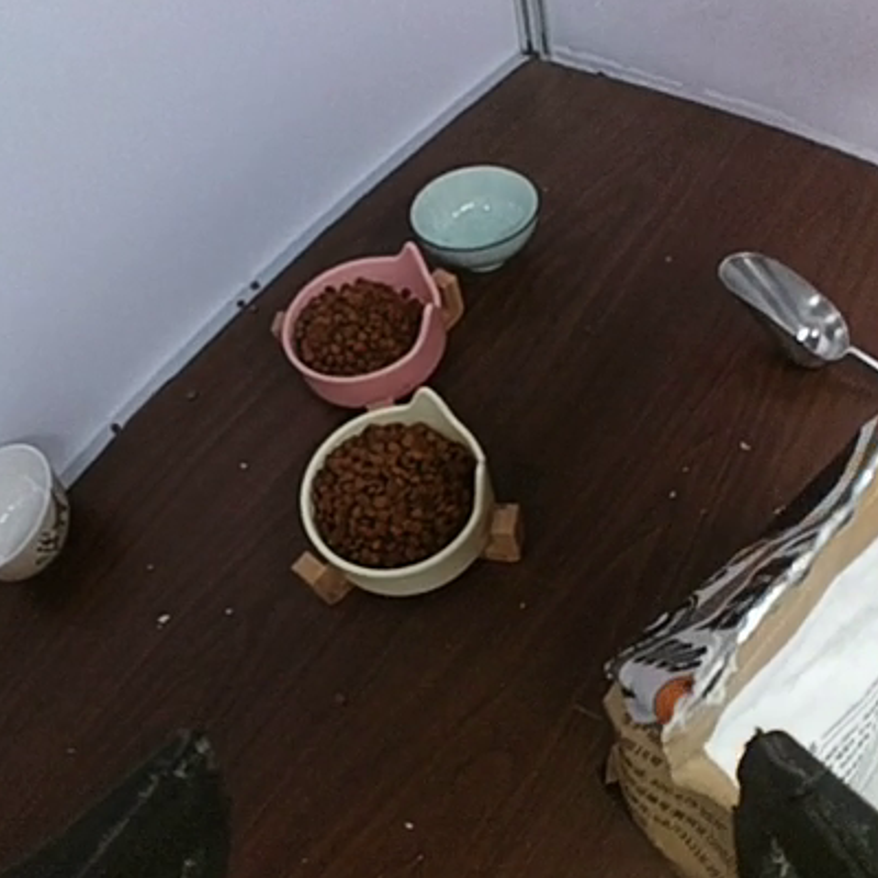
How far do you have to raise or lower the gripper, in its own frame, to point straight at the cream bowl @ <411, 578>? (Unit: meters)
0.20m down
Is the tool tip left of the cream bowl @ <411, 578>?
No
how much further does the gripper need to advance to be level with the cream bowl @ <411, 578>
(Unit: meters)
0.30m
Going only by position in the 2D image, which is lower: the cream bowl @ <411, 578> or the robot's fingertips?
The robot's fingertips
